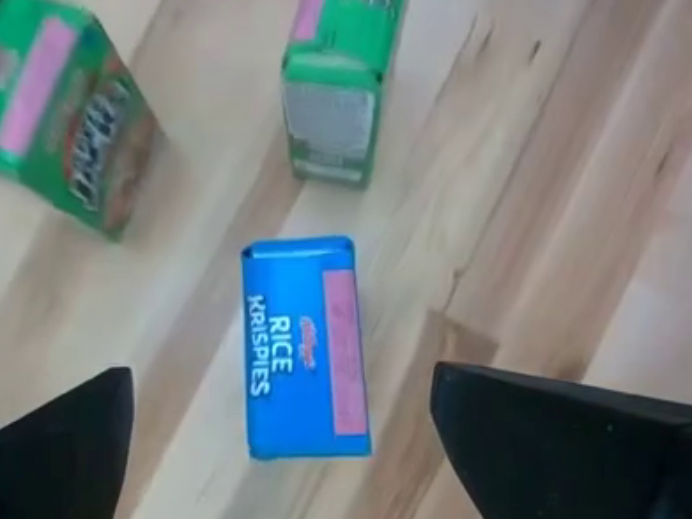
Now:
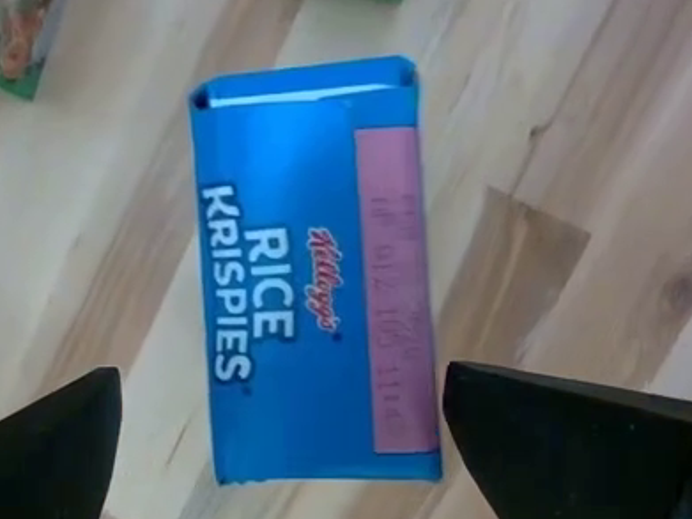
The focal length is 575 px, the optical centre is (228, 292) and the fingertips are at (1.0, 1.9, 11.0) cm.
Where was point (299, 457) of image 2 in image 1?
[295, 438]
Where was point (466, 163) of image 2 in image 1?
[412, 290]
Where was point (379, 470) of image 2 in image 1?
[339, 447]
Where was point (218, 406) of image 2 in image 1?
[251, 411]
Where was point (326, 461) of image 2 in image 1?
[309, 440]
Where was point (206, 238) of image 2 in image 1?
[248, 321]
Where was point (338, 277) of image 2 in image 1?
[315, 341]
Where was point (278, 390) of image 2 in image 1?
[284, 400]
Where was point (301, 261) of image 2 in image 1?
[297, 333]
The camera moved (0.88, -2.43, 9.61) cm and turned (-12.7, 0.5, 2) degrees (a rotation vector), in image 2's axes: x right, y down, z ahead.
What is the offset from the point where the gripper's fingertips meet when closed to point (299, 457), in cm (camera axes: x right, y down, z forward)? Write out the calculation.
In image 1: (295, 438)
Lens distortion: small
Corrected for the turn = (295, 438) rotated by (12.7, -0.5, -2) degrees = (291, 305)
Disparity in y = 305 − 457 = -152 px
Pixels from centre = 305 − 292 = 13 px
Depth = (focal length × move down − pixels from centre × move ahead) / disparity = (575 × (-2.43) − 13 × 9.61) / (-152) = (-1397.25 − 124.93) / (-152) = -1522.18 / (-152) = 10.0 cm
Right of the camera = (x − centre x) × depth / focal length = (299 − 228) × 10.0 / 575 = 1.2 cm
Down from the camera = (y − centre y) × depth / focal length = (457 − 292) × 10.0 / 575 = 2.9 cm
From the fingertips = (right, down, depth) − fingertips = (1.2, 2.9, 10.0) − (1.0, 1.9, 11.0) = (0.2, 1.0, -1.0) cm
Between the fingers? yes
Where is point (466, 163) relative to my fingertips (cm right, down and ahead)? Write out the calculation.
In image 1: (412, 290)
Lens distortion: small
Corrected for the turn = (412, 290) rotated by (12.7, -0.5, -2) degrees = (409, 154)
Disparity in x = 409 − 466 = -57 px
Pixels from centre = 409 − 228 = 181 px
Depth = (focal length × move right − pixels from centre × move ahead) / disparity = (575 × 0.88 − 181 × 9.61) / (-57) = (506 − 1739.41) / (-57) = -1233.41 / (-57) = 21.6 cm
Right of the camera = (x − centre x) × depth / focal length = (466 − 228) × 21.6 / 575 = 8.9 cm
Down from the camera = (y − centre y) × depth / focal length = (163 − 292) × 21.6 / 575 = -4.8 cm
From the fingertips = (right, down, depth) − fingertips = (8.9, -4.8, 21.6) − (1.0, 1.9, 11.0) = (7.9, -6.7, 10.6) cm
Between the fingers? no
